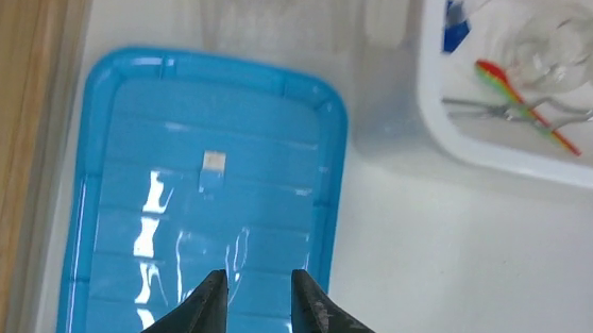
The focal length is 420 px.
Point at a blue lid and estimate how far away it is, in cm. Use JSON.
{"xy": [131, 184], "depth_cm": 37.6}
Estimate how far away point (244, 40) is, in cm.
39.3
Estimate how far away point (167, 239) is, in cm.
38.3
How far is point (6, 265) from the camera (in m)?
0.351
